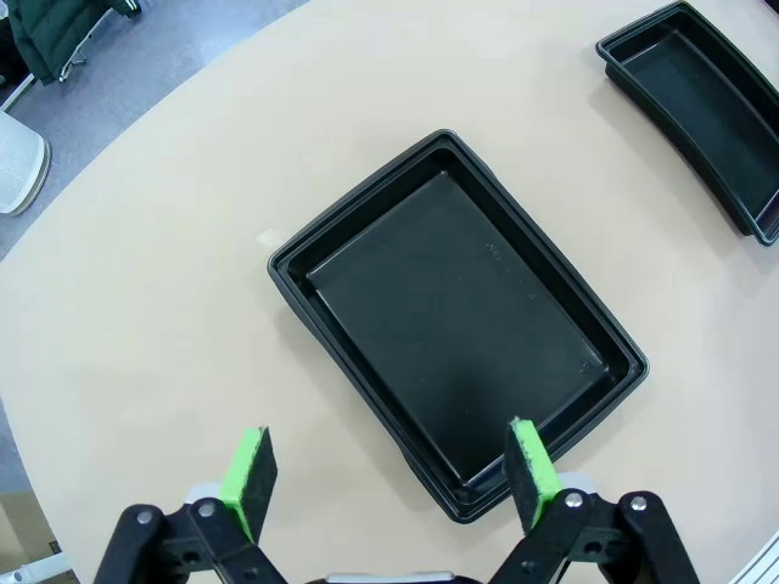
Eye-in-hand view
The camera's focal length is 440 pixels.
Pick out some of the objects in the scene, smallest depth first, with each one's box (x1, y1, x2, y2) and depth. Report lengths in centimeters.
1. black plastic tray: [269, 130, 648, 522], 26.3 cm
2. black plastic tray: [596, 2, 779, 246], 27.0 cm

